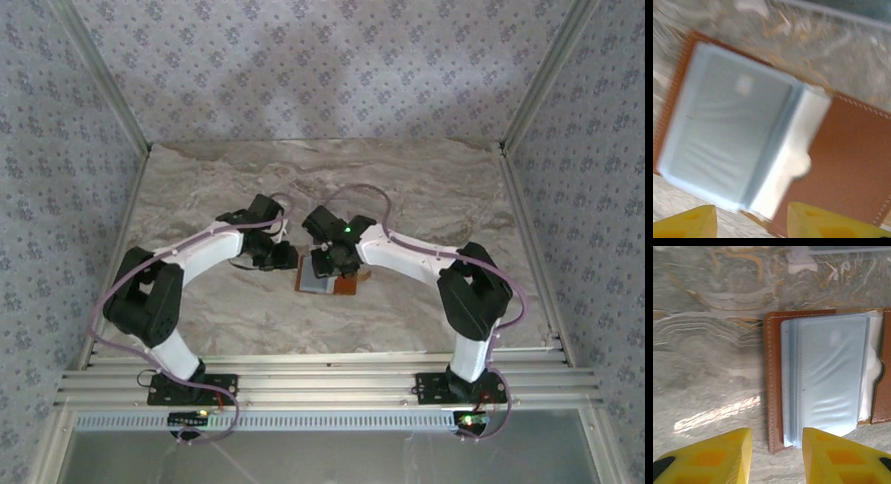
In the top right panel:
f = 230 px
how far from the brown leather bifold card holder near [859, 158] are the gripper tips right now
About 8 centimetres
